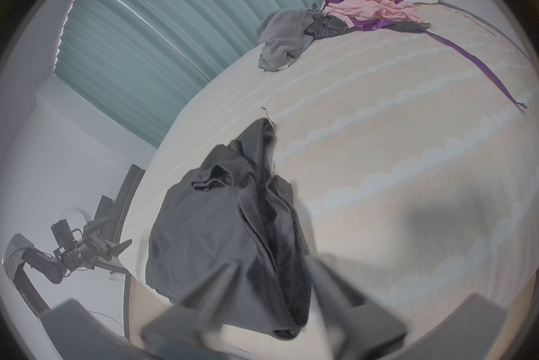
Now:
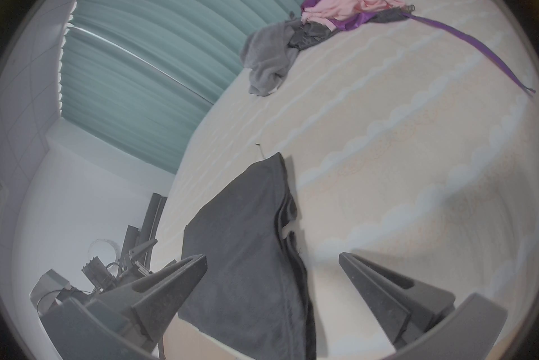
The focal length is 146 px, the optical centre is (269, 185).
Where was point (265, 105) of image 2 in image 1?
[273, 78]
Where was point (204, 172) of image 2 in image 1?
[195, 138]
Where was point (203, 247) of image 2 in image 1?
[186, 206]
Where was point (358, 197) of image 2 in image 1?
[368, 152]
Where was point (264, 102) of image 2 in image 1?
[272, 75]
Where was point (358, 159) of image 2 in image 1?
[368, 122]
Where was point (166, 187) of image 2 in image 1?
[146, 160]
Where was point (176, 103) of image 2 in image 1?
[174, 73]
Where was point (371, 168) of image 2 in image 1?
[380, 130]
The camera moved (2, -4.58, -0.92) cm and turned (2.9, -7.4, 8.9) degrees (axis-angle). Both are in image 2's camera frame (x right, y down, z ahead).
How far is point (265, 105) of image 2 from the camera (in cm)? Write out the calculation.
In image 1: (273, 78)
Lens distortion: too large to triangulate
Estimated depth ~ 30.5 cm
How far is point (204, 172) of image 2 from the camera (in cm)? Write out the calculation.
In image 1: (195, 138)
Lens distortion: too large to triangulate
Estimated depth ~ 43.3 cm
